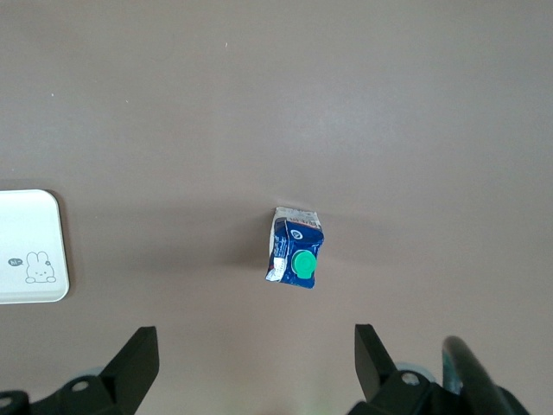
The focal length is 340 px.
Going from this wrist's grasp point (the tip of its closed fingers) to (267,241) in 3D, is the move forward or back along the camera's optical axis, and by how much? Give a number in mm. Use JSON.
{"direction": "forward", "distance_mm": 470}

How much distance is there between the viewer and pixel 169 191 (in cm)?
62.2

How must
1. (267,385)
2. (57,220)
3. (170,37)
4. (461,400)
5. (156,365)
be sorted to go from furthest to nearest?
(267,385) → (57,220) → (170,37) → (156,365) → (461,400)

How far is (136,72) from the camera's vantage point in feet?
1.939

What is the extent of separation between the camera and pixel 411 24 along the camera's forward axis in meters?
0.573

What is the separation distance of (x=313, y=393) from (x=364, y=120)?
55.0cm

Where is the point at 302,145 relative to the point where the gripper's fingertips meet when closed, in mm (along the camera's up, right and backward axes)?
(174, 55, -443)

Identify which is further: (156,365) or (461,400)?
(156,365)

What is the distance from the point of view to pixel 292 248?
43.8cm

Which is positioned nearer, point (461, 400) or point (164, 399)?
point (461, 400)

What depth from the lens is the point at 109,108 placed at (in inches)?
23.67

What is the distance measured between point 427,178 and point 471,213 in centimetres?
10.9

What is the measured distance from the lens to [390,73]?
586 millimetres

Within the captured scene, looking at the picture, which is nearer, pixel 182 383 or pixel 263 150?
pixel 263 150

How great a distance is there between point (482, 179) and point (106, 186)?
0.697m

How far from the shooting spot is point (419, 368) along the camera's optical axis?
667mm

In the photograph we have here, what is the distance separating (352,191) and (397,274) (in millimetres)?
184

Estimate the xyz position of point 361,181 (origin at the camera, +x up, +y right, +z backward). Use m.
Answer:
(0.051, 0.153, -0.615)

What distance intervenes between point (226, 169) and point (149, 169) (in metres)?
0.144

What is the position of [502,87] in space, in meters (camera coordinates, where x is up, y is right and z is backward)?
(0.215, 0.397, -0.587)

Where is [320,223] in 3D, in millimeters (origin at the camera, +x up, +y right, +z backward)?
(-27, 79, -628)

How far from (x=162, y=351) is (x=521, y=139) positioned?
0.795 m

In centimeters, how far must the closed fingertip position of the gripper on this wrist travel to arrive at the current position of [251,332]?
53.4

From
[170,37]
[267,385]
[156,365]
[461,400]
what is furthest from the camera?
[267,385]

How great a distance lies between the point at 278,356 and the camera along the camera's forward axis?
0.670 metres

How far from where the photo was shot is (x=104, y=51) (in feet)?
1.925

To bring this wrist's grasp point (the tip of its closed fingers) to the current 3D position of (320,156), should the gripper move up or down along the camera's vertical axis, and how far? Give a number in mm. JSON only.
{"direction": "up", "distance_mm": 154}
